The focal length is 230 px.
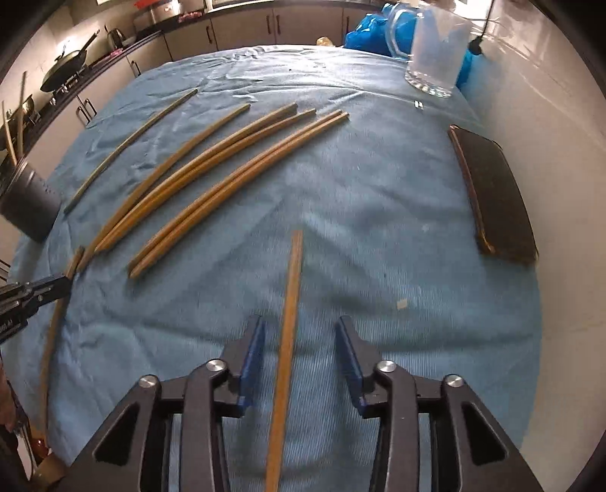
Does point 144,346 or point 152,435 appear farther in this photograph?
point 144,346

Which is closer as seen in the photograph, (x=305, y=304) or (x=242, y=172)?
(x=305, y=304)

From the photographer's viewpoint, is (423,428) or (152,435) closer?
(152,435)

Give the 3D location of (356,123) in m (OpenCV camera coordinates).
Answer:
(0.056, -0.135, 0.193)

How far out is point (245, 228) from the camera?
15.1cm

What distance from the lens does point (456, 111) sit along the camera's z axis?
0.217m

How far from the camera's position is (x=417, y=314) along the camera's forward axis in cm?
12.7

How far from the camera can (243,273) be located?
140 mm

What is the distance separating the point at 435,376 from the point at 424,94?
339mm

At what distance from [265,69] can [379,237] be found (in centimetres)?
30.6

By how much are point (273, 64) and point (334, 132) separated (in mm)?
214

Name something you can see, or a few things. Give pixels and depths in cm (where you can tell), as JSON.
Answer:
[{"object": "glass mug", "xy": [435, 49]}, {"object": "flat dark case", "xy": [496, 197]}, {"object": "cup", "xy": [28, 205]}, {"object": "chopstick", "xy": [289, 313], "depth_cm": 13.0}]

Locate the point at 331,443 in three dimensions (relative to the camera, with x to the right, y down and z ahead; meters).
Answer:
(0.018, 0.101, 0.099)

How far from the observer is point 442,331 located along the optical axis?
0.121 meters

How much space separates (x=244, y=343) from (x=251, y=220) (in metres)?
0.088

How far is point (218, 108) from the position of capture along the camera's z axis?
8.34 inches

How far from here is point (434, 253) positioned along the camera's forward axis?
0.141m

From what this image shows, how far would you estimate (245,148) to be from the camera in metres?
0.182
